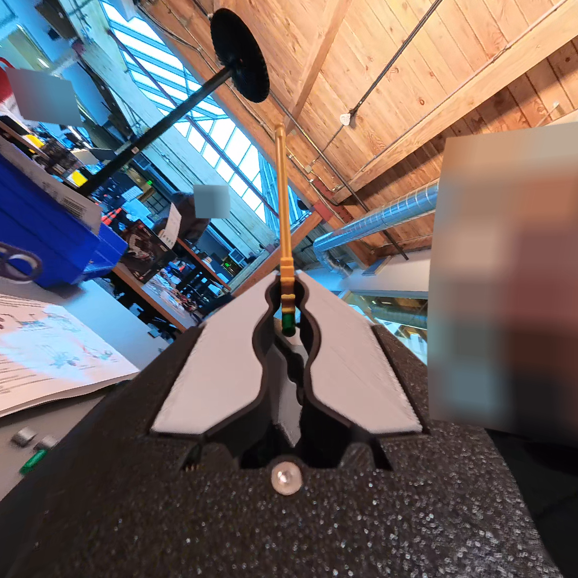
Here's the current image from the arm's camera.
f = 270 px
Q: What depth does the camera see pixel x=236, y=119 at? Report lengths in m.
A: 4.113
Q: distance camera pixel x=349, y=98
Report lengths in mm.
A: 3181
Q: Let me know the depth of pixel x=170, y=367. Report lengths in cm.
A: 7.9
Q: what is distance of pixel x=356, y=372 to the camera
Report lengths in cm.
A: 7.6
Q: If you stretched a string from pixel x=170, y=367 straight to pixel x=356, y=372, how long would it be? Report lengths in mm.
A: 53
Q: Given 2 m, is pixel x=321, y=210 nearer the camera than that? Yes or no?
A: no
